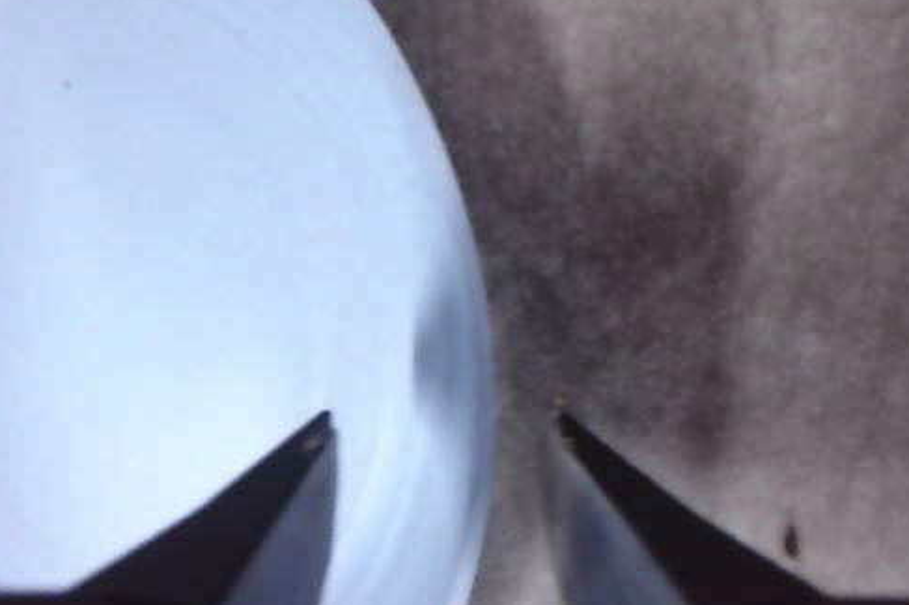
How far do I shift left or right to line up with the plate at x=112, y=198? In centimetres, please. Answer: The lateral offset of the plate at x=112, y=198 from the gripper fingertips is 6.5 centimetres left.
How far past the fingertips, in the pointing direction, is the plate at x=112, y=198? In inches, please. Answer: Ignoring sideways offset, the plate at x=112, y=198 is ahead of the fingertips along the gripper's axis by 2.2 inches.
